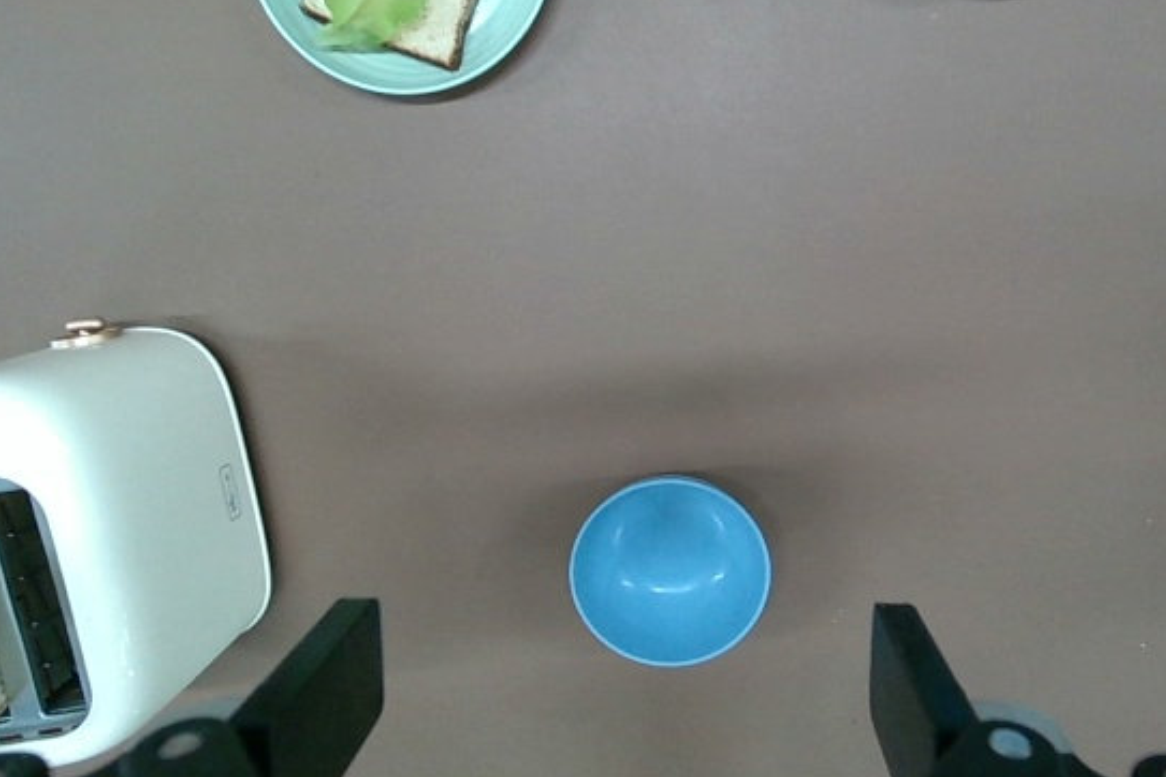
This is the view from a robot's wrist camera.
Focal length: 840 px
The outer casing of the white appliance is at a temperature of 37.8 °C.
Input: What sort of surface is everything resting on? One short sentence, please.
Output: Everything is resting on a plain, smooth, greyish-brown surface.
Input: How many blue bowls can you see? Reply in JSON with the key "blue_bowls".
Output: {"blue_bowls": 1}
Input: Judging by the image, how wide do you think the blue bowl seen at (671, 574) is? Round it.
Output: approximately 14 cm
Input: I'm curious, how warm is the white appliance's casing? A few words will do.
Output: It's at 37.8 °C.
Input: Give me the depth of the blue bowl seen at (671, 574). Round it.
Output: approximately 60 cm
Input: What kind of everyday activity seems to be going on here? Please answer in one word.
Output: Cooking
